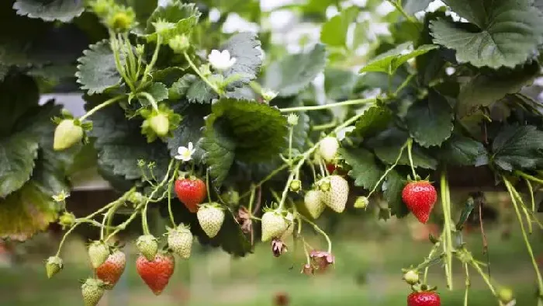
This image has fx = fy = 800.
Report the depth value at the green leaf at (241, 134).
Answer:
About 71.8 centimetres.
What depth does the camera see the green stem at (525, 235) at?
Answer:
About 72.1 centimetres.
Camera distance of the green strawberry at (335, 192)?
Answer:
About 69.2 centimetres.
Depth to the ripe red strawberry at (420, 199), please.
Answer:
About 68.5 centimetres.
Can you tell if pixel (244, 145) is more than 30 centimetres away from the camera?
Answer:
Yes.
